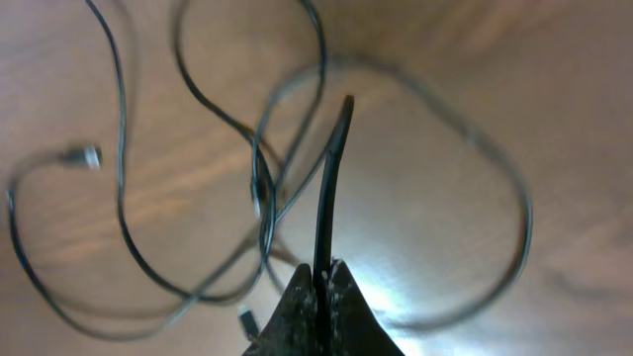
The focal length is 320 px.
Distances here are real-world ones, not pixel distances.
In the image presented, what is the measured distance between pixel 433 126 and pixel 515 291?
5.74 inches

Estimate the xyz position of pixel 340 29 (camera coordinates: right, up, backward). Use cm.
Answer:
(2.3, 12.2, -26.5)

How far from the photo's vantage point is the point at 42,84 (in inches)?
12.76

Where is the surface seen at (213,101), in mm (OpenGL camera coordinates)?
(-91, 68, -290)

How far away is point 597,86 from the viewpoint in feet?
0.764

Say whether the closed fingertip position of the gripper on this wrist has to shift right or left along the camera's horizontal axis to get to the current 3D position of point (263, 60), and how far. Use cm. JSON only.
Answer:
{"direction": "left", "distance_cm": 4.3}

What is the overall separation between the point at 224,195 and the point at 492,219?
0.745 feet

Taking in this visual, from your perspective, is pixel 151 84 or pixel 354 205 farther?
pixel 151 84

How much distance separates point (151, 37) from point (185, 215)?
0.170 meters

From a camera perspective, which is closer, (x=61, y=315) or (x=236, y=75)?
(x=236, y=75)

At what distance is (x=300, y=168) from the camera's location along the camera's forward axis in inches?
10.98

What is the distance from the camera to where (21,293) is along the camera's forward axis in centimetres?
34.5

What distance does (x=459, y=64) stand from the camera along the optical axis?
0.820 ft

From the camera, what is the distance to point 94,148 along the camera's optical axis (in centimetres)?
31.7

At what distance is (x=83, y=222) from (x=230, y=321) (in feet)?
0.598

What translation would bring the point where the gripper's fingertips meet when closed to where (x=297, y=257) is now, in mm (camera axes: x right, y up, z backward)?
(-14, -37, -189)

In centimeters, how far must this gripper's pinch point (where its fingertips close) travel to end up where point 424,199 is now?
19.0

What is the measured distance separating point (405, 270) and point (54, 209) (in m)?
0.354

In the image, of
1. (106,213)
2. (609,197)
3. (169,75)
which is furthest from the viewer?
(106,213)

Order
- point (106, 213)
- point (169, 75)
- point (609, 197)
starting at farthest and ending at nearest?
1. point (106, 213)
2. point (169, 75)
3. point (609, 197)

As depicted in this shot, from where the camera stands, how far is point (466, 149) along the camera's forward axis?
0.828 ft

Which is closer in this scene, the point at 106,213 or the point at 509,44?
the point at 509,44

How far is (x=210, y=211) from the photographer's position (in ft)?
0.975

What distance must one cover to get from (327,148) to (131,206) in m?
0.202

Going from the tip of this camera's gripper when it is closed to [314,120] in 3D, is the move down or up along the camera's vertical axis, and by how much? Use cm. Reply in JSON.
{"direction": "up", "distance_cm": 8.3}

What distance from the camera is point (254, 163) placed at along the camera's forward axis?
286mm

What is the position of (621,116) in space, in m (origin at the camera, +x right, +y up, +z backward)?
(0.223, 0.044, -0.231)
